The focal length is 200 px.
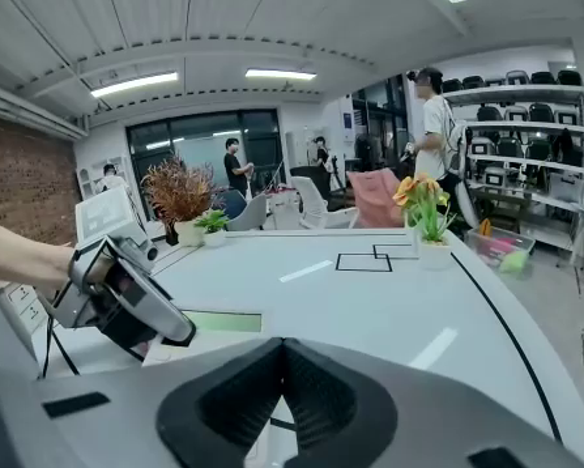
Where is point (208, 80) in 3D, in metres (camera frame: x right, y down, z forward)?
(-1.486, -2.817, 2.922)

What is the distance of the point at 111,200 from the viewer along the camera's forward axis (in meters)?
0.162

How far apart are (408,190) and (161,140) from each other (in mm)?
4701

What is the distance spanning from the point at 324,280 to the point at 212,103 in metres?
4.686

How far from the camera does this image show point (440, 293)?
9.01 inches

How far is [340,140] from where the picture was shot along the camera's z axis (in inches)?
186.07

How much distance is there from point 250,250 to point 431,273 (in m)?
0.384

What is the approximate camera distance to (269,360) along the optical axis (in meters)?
0.090

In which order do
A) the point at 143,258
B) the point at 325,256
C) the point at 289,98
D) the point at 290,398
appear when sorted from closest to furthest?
1. the point at 290,398
2. the point at 143,258
3. the point at 325,256
4. the point at 289,98

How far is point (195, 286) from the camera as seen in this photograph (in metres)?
0.339

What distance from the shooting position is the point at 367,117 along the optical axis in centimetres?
450.8

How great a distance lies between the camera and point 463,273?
0.255 m

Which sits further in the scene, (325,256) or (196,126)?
(196,126)

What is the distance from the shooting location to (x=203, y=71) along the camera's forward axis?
2563 mm

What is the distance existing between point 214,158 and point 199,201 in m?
4.137

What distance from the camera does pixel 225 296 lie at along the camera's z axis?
0.302 metres

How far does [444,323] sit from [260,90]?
4997 millimetres

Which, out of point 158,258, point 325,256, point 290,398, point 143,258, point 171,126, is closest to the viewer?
point 290,398

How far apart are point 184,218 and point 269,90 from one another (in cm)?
470.0

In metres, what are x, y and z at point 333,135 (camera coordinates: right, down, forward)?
(1.052, -2.474, 4.638)

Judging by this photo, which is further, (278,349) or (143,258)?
(143,258)

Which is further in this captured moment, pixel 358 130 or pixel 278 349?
pixel 358 130

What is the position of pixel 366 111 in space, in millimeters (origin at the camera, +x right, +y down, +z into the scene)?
(1918, -3146, 4496)
